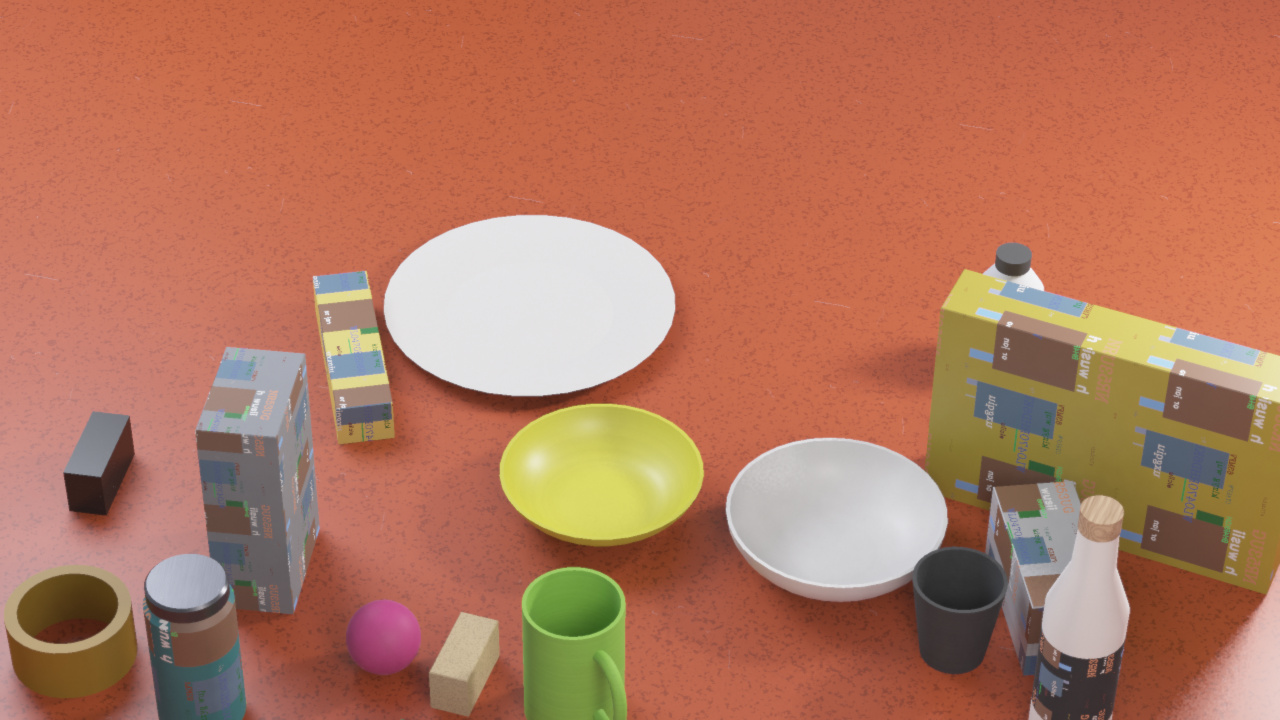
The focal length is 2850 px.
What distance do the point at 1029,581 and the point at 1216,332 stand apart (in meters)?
0.452

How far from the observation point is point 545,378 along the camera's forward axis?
2.422 metres

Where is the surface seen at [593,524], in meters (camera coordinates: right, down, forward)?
(-0.037, 0.132, 2.293)

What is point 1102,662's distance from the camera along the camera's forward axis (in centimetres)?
203.2

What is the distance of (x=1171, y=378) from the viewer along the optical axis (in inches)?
84.94

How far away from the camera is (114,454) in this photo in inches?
90.70

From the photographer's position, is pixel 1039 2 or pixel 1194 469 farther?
pixel 1039 2

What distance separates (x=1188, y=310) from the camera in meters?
2.522

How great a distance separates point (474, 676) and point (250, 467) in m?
0.228

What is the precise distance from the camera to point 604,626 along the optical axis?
6.975 feet

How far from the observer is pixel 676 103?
9.067ft

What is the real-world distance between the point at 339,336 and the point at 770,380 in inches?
14.55

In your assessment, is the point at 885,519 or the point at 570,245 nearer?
the point at 885,519

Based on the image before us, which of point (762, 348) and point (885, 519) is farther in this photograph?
point (762, 348)

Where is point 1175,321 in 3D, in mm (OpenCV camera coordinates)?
(472, -34, 2510)

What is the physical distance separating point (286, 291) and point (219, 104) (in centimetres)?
30.6

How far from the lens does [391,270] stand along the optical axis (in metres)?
2.555
